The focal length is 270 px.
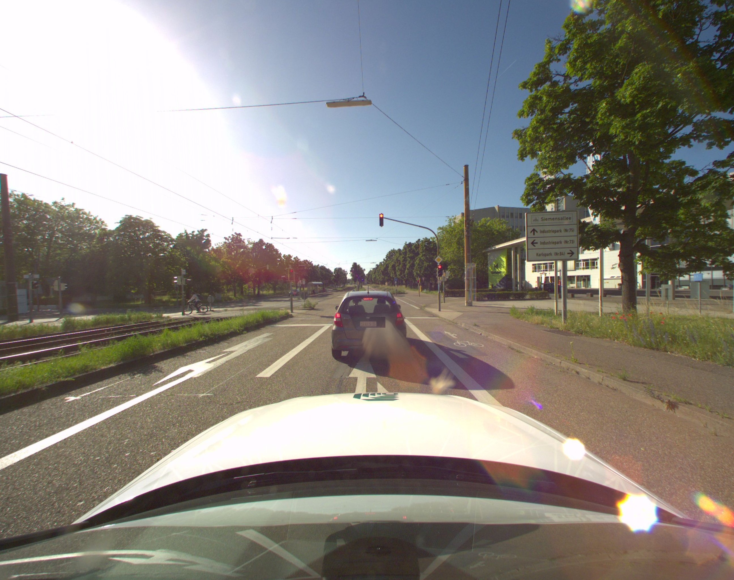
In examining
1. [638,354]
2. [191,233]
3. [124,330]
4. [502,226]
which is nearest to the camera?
[638,354]

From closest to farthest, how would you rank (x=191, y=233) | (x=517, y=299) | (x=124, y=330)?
1. (x=124, y=330)
2. (x=517, y=299)
3. (x=191, y=233)

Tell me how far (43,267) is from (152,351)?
177 ft

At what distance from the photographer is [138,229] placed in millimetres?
38186

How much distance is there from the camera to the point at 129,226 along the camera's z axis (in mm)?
37297

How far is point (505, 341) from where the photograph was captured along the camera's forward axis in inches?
307

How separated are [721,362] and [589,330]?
11.0 feet

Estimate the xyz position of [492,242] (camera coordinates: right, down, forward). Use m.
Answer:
(22.35, -8.44, 50.96)

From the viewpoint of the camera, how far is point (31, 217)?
3902 cm

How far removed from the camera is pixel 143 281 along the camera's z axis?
1436 inches

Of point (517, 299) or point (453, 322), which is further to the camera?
point (517, 299)

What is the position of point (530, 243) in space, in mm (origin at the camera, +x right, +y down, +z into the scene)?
(5836, -1613, 10129)

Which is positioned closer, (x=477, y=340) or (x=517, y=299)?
(x=477, y=340)

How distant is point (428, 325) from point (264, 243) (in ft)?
219

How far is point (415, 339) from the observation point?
27.8 feet

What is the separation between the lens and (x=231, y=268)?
52988mm

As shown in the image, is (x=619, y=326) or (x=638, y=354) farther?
(x=619, y=326)

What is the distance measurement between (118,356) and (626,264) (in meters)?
16.1

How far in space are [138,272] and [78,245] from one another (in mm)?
19718

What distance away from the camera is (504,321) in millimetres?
11909

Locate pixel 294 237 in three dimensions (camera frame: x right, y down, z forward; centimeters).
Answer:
(-611, -393, 2164)

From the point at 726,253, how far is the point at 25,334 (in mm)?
24836

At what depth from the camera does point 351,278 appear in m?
57.7
